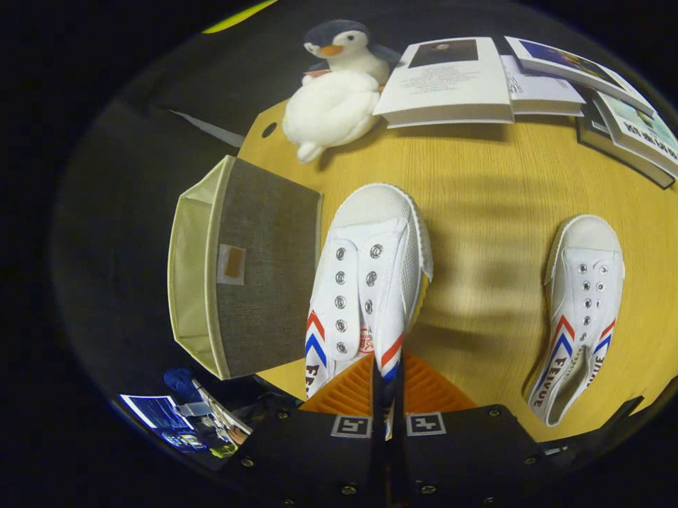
Question: Which is the more faraway one, the white shoe located at (371, 275) or the point at (446, 341)?
Options: the white shoe located at (371, 275) | the point at (446, 341)
Answer: the point at (446, 341)

Question: How far apart, point to point, are the white shoe located at (371, 275) and the point at (413, 247)?
Answer: 0.029 m

Question: What distance is the point at (413, 247) from the camera at?
Options: 0.031 m | 0.116 m | 0.075 m | 0.048 m
Answer: 0.116 m

Question: Next, the distance between the point at (355, 270) and the point at (446, 341).
Options: 0.087 m | 0.181 m
Answer: 0.181 m

Question: Estimate depth: the point at (529, 149).
Options: 0.475 m | 0.753 m | 0.188 m | 0.299 m
Answer: 0.188 m

Question: Let me know the depth of the point at (223, 374).
Options: 0.181 m | 0.295 m
Answer: 0.181 m

Question: Is the point at (355, 270) farther from the camera than the point at (289, 315), or is it the other way around?
Options: the point at (289, 315) | the point at (355, 270)
Answer: the point at (289, 315)

